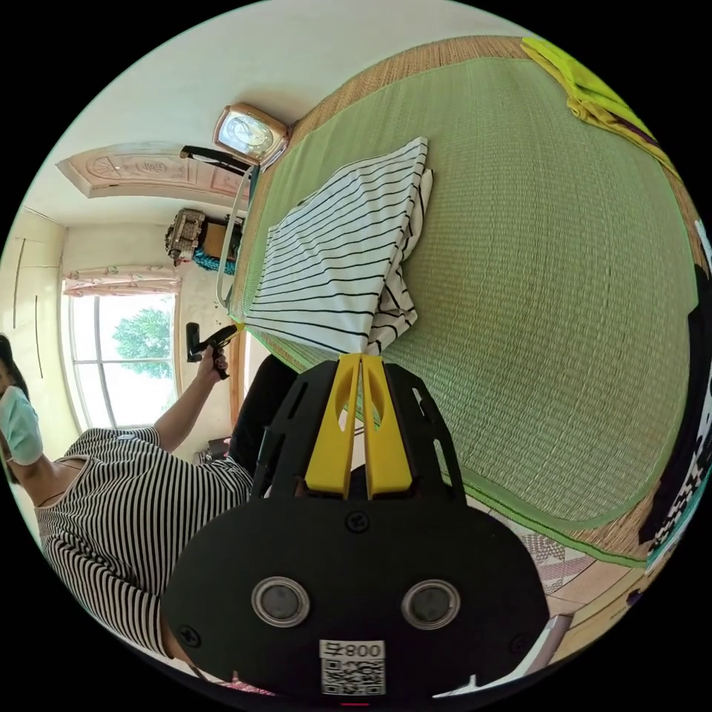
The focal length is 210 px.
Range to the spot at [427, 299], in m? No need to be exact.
It's about 0.22 m away.
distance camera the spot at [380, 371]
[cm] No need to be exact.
Close to 11 cm.
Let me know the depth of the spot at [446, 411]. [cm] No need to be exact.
20 cm or so.
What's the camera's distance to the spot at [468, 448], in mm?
Somewhere near 181 mm.
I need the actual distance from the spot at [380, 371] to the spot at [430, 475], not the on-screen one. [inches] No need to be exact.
I get 2 in.
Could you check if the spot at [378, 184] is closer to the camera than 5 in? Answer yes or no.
No
